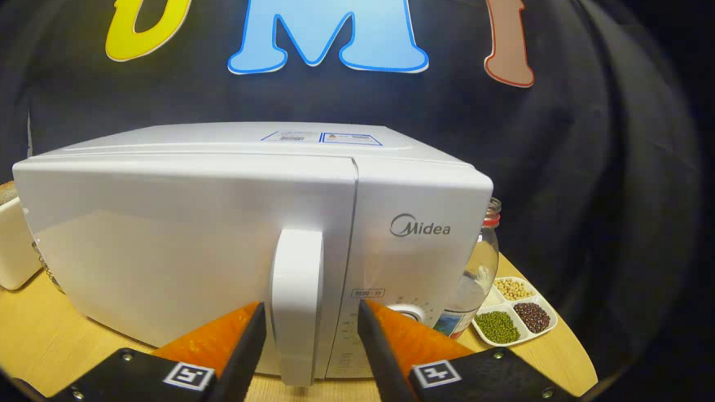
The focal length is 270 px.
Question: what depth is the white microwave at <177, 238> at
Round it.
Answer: 11 centimeters

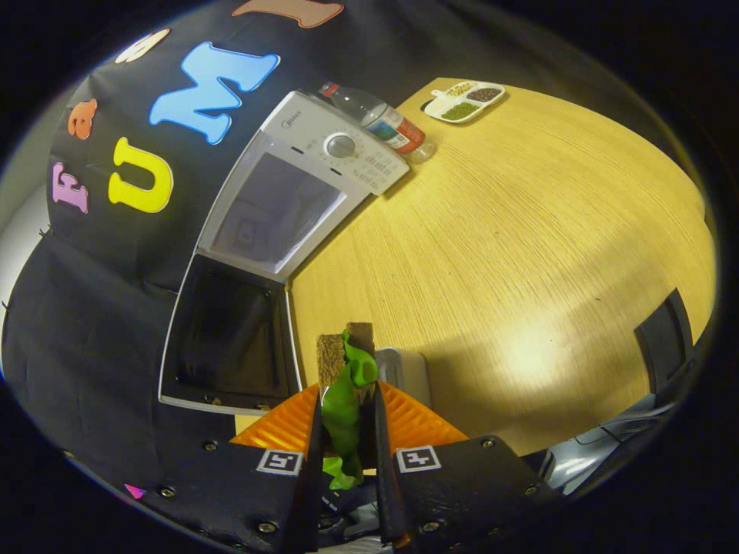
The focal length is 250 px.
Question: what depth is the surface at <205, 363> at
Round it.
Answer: 29 centimeters

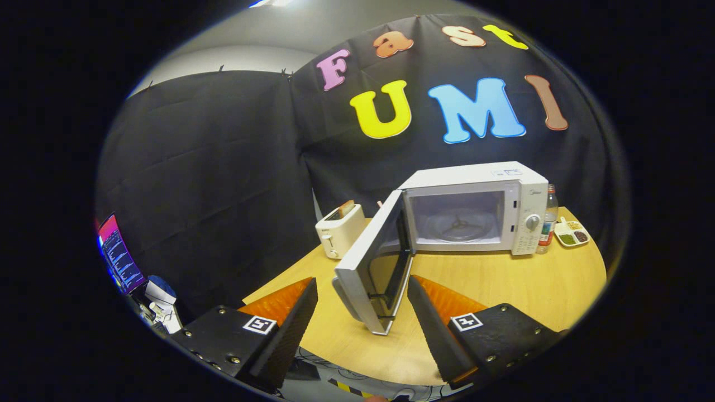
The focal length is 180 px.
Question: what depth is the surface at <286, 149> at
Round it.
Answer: 97 centimeters

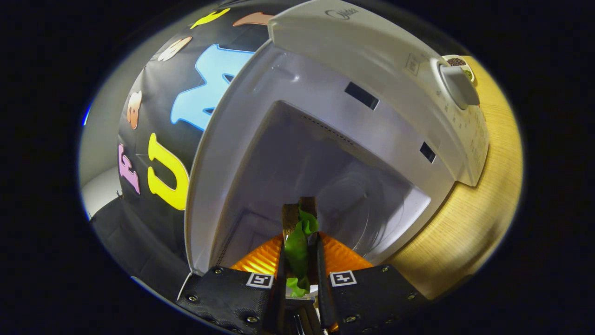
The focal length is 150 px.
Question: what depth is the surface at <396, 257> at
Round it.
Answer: 14 centimeters

